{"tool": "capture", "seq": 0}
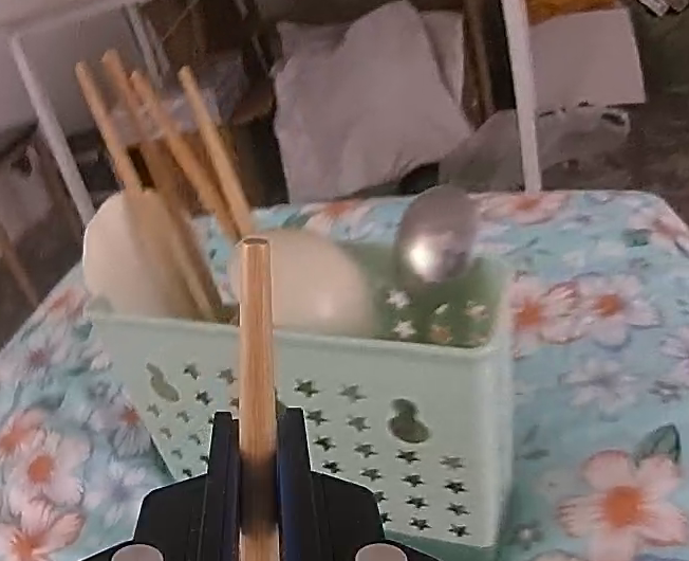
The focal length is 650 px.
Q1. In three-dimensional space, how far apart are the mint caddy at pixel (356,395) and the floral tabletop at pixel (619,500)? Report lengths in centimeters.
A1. 15.0 cm.

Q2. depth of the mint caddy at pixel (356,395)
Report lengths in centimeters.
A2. 23.8 cm.

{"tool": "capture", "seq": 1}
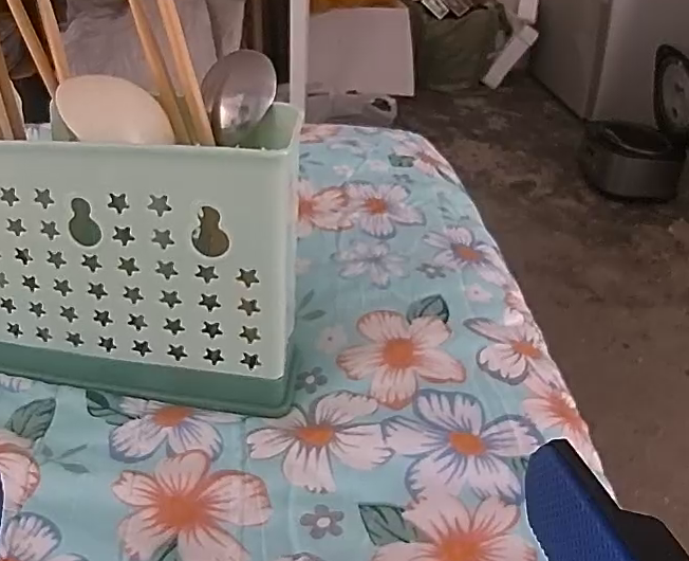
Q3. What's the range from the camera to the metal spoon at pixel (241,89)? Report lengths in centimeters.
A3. 28.6 cm.

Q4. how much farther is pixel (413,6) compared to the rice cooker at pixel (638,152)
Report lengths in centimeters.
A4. 48.7 cm.

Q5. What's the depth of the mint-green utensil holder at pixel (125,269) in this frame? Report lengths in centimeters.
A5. 28.0 cm.

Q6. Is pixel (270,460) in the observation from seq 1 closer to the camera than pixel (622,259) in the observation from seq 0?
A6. Yes.

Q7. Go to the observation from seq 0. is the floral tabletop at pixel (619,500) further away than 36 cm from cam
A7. No.

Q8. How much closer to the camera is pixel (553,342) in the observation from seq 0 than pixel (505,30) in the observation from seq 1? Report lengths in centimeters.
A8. 177.2 cm.

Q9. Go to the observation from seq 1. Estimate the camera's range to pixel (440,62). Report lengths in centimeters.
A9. 206.4 cm.

